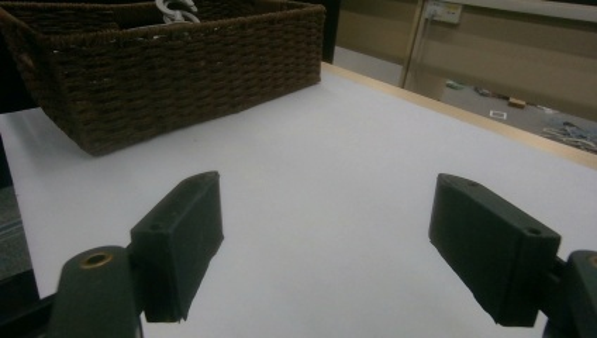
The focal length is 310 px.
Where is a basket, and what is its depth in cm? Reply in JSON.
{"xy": [130, 79], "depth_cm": 32.4}
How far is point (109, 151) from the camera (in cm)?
33.8
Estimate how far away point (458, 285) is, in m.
0.220
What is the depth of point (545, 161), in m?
0.361
